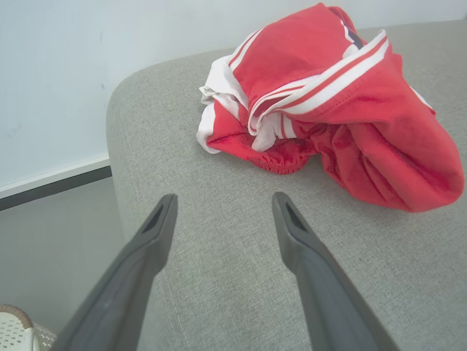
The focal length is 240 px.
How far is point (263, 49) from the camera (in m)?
0.19
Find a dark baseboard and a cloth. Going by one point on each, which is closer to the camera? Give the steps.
Dark baseboard: at (93, 176), depth: about 61.3 cm
Cloth: at (309, 95), depth: about 15.1 cm
Compare the depths: 15.1 < 61.3
Answer: cloth
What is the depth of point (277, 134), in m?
0.21
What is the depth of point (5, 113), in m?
0.43
